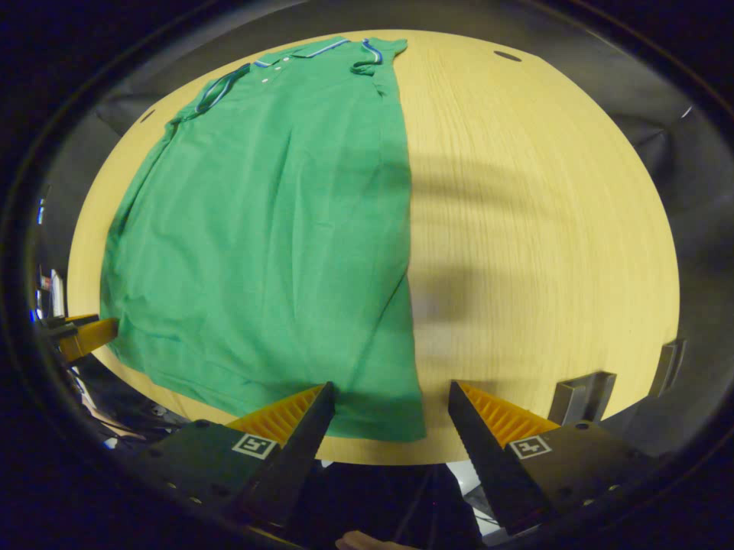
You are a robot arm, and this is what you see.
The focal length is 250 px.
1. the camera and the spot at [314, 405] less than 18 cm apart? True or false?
true
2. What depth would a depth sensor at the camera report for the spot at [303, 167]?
15.5 cm
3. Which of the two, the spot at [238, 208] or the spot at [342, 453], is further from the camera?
the spot at [238, 208]
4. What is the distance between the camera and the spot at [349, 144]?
15.6 cm
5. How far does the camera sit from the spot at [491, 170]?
14.3 cm
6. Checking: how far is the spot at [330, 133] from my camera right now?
16.0 cm
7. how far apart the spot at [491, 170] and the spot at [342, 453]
25.1 cm
